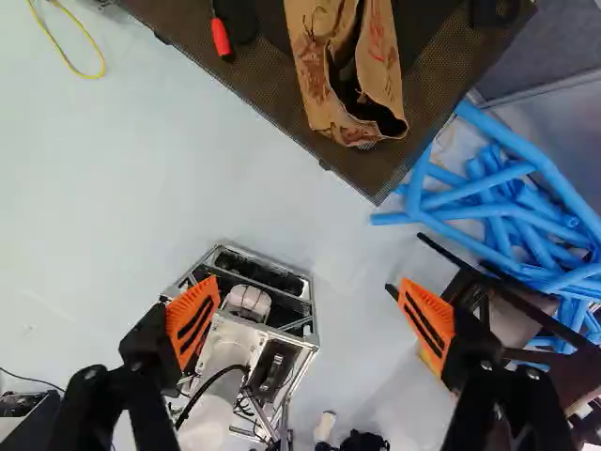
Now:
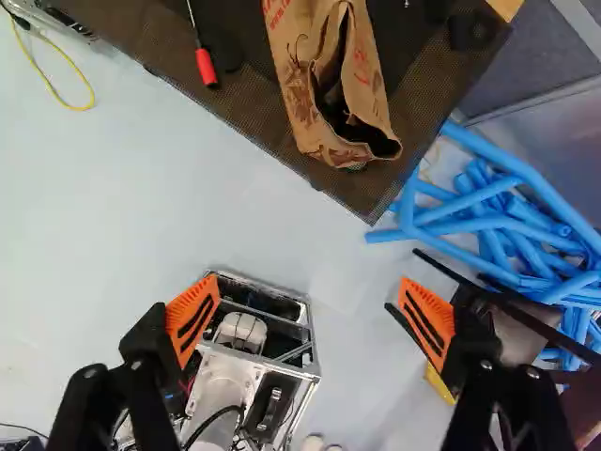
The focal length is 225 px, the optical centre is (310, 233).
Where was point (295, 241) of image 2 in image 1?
[301, 219]
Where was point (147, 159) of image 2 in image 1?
[158, 131]
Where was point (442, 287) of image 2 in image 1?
[443, 272]
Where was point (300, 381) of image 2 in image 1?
[300, 349]
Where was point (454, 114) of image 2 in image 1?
[472, 95]
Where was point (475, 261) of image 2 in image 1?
[478, 247]
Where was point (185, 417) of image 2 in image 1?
[195, 375]
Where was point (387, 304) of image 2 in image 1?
[387, 285]
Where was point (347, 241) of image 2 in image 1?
[353, 221]
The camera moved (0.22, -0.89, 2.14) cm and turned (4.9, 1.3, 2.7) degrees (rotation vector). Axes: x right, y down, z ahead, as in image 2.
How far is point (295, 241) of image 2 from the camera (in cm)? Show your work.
Match in image 1: (301, 219)
Lens distortion: small
Without the rotation = (301, 219) rotated by (-4.9, -1.3, -2.7) degrees = (296, 239)
Parallax in y = 239 - 241 = -2 px, too small to triangulate
Depth ~ 117.4 cm
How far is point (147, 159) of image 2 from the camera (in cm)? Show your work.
Match in image 1: (158, 131)
Lens distortion: small
Without the rotation = (158, 131) rotated by (-4.9, -1.3, -2.7) degrees = (152, 159)
Parallax in x = 152 - 147 = 5 px, too small to triangulate
Depth ~ 104.2 cm
